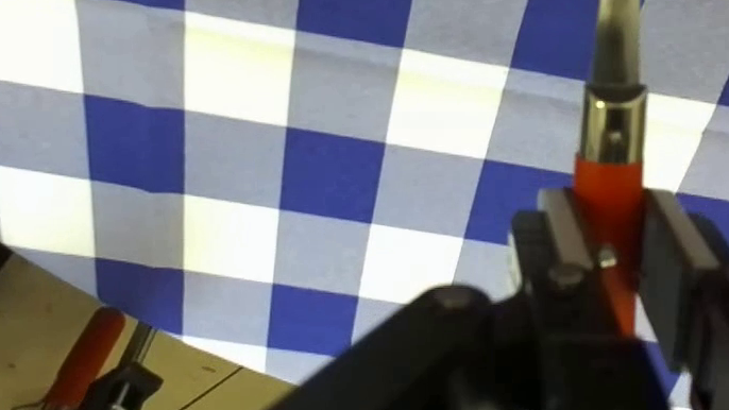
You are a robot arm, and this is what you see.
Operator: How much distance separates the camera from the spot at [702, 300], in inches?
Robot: 4.8 inches.
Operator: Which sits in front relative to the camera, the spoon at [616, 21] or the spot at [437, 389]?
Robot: The spot at [437, 389].
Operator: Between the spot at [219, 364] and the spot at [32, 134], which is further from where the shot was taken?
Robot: The spot at [219, 364].
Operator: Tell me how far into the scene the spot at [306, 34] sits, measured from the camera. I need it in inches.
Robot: 11.5 inches.
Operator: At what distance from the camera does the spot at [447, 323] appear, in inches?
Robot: 4.5 inches.
